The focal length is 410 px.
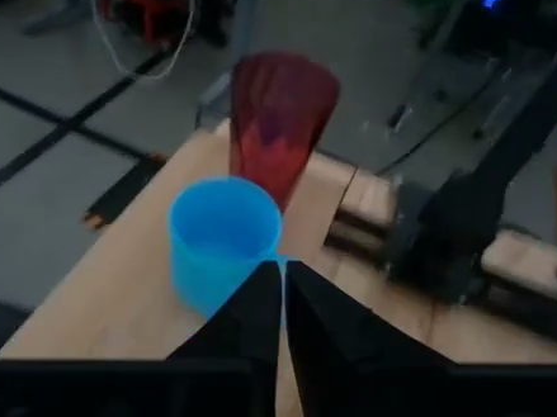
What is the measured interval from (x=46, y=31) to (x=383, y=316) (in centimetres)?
273.6

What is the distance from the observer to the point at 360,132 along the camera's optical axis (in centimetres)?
236.3

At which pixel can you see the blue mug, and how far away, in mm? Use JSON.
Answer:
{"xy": [220, 240], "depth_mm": 370}

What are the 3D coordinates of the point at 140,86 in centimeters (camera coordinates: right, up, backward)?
(-77.2, 67.8, -224.5)

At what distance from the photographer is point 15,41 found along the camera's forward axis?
231.0cm

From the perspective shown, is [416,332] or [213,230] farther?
[416,332]

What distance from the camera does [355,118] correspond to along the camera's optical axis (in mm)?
2440

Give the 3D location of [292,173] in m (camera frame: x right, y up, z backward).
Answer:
(0.012, 0.031, -0.359)

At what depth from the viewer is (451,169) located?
2276 millimetres

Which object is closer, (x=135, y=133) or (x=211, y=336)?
(x=211, y=336)

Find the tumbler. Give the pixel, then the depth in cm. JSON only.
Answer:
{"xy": [278, 118], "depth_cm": 32.5}

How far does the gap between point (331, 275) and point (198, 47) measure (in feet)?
7.860

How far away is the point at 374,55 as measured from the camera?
2991 mm

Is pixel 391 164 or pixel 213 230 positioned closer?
pixel 213 230

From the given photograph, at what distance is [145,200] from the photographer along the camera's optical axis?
420mm

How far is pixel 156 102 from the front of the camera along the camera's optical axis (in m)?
2.180

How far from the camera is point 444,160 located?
2318 millimetres

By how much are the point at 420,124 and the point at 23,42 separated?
2398 mm

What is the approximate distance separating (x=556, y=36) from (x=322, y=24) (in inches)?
63.56
